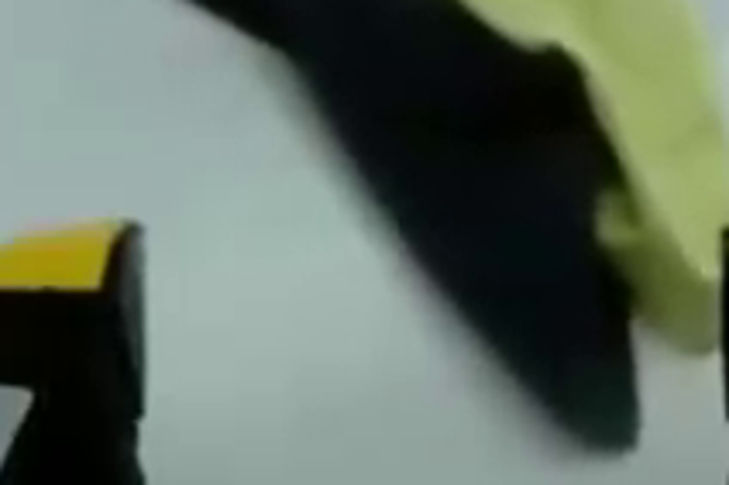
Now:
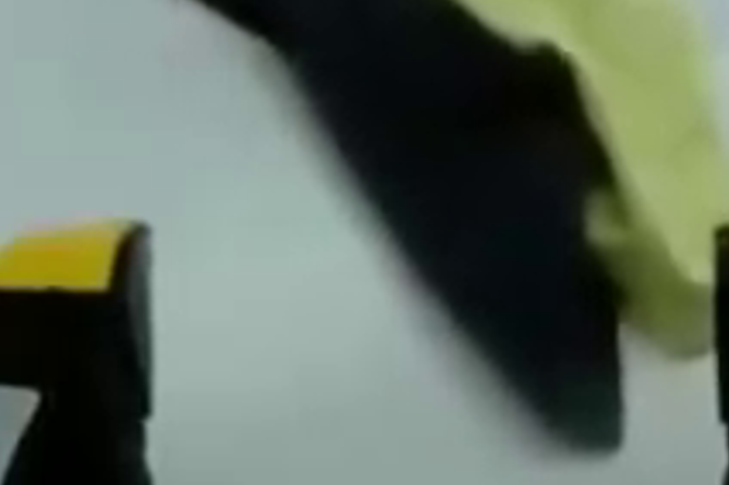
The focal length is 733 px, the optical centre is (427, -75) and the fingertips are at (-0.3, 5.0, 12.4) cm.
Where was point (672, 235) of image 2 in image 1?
[681, 233]
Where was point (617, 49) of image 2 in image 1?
[621, 45]
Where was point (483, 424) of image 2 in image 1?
[491, 424]
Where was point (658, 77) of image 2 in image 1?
[662, 72]
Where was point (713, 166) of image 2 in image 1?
[718, 162]
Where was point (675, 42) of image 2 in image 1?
[678, 35]
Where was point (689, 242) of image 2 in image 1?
[698, 240]
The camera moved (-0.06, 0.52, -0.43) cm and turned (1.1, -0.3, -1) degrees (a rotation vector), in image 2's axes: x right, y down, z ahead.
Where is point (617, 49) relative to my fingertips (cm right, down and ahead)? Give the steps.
Same point in image 1: (621, 45)
Lens distortion: small
With the camera's turn undone = (621, 45) rotated by (-1.1, 0.3, 1) degrees = (624, 63)
Shift in y = 63 - 49 = 14 px
Pixels from centre = 63 - (-75) = 138 px
Depth = (focal length × move down - pixels from centre × move ahead) / shift = (733 × 0.52 - 138 × (-0.43)) / 14 = (381.16 - (-59.34)) / 14 = 440.5 / 14 = 31.5 cm
Right of the camera ≈ 8.4 cm
Down from the camera ≈ 5.5 cm
From the fingertips = (right, down, depth) - fingertips = (8.4, 5.5, 31.5) - (-0.3, 5.0, 12.4) = (8.7, 0.5, 19.1) cm
Between the fingers? no
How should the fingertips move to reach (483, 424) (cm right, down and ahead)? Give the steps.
Same point in image 1: (491, 424)
Lens distortion: too large to triangulate
Estimated depth ≈ 16.3 cm
Right of the camera ≈ 1.5 cm
Down from the camera ≈ 13.4 cm
From the fingertips = (right, down, depth) - fingertips = (1.5, 13.4, 16.3) - (-0.3, 5.0, 12.4) = (1.8, 8.4, 3.9) cm
Between the fingers? no
